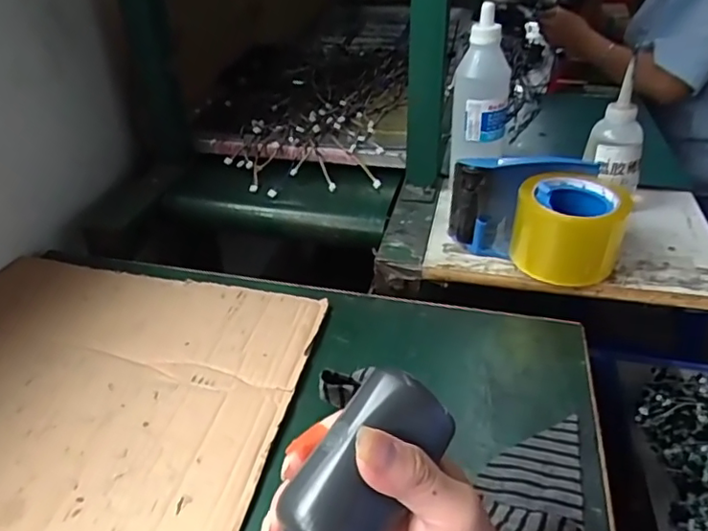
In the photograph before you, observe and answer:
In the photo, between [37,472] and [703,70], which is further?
[703,70]

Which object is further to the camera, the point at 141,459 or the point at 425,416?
the point at 141,459

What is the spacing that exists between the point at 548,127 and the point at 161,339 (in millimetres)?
704

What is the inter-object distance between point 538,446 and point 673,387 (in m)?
0.34

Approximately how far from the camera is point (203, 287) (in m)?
0.60

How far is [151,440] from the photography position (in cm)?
43.7

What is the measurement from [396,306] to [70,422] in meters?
0.31

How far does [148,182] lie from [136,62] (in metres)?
0.15

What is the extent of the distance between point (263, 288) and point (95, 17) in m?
0.41

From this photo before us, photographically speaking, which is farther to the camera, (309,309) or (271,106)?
(271,106)

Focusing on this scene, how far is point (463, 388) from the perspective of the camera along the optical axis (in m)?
0.49

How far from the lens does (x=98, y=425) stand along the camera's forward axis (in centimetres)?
45.0

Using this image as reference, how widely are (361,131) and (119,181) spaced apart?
0.34 m

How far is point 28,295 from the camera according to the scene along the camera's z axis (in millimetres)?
581

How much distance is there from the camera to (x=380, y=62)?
3.535 ft

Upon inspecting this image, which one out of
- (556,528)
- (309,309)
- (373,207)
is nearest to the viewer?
(556,528)

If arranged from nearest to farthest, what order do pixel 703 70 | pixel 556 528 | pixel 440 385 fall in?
1. pixel 556 528
2. pixel 440 385
3. pixel 703 70

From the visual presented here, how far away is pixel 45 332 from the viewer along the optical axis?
0.54 m

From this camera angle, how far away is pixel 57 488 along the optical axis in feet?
1.32

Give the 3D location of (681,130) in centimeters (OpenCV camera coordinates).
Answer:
(62.0, -25.5, 111.3)

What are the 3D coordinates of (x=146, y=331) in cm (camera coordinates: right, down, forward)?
(-20.0, 6.3, 54.3)

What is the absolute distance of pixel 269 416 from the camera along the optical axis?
458mm

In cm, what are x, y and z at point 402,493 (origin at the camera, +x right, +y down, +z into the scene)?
(2.0, 9.3, 23.6)
